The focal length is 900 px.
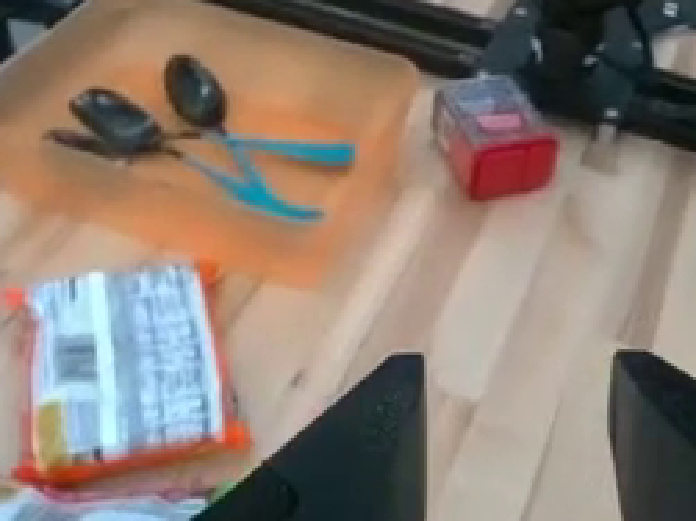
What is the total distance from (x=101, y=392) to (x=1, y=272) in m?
0.141

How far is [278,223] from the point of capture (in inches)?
21.65

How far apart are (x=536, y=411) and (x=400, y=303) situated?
0.371ft

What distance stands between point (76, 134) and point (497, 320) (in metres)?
0.319

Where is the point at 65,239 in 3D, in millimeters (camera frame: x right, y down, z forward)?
(-182, -14, 609)

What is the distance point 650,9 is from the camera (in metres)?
0.809

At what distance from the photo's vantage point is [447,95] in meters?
0.660

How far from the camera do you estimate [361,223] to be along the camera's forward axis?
62.3cm

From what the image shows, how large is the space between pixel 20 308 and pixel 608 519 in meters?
0.364

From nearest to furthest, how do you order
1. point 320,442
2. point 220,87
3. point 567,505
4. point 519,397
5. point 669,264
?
point 320,442
point 567,505
point 519,397
point 669,264
point 220,87

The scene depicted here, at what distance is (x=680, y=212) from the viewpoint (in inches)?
25.42

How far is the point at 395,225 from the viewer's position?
2.061 ft

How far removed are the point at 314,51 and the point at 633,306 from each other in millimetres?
303

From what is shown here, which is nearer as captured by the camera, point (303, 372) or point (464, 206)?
point (303, 372)

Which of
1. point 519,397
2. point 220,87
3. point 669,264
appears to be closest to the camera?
point 519,397

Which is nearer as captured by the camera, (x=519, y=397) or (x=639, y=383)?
(x=639, y=383)

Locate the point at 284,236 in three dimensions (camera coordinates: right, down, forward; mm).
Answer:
(-37, -15, 560)

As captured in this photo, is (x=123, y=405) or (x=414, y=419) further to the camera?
(x=123, y=405)

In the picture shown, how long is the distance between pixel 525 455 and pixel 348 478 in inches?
17.75

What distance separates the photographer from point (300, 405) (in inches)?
20.63

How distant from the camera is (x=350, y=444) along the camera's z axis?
7.9 centimetres

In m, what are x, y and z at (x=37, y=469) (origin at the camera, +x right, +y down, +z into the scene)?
(-0.153, 0.104, 0.470)

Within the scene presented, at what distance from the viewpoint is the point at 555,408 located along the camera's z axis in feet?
1.722
